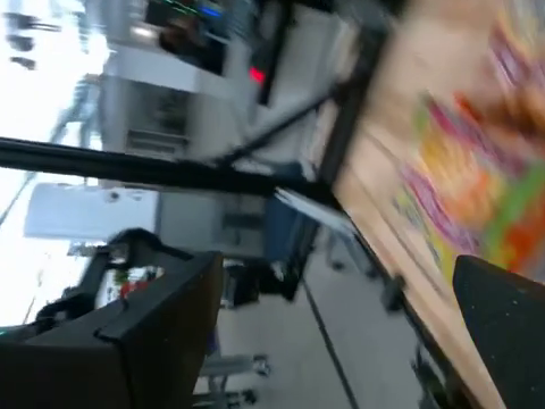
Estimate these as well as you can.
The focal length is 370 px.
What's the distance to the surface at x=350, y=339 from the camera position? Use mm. It's about 2155 millimetres away.
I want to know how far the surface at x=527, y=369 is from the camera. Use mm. It's roughly 71 millimetres from the lens.
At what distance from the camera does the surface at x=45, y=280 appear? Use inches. Depth: 154.0 inches.
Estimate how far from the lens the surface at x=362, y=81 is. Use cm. Estimated at 60.9 centimetres.
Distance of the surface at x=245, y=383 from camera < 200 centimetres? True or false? False.
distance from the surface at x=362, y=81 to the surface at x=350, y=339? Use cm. Around 187.1 centimetres.
